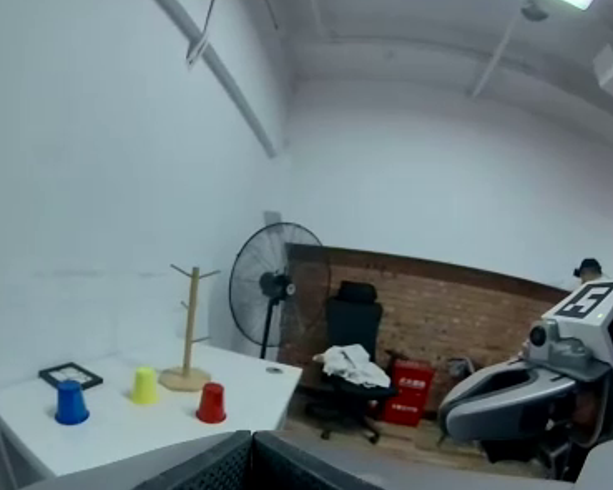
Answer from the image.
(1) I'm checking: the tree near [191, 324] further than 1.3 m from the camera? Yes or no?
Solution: No.
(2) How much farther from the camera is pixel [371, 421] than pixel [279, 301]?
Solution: ~0.31 m.
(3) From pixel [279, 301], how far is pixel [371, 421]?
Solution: ~1.43 m.
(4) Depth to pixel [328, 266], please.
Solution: ~1.80 m.
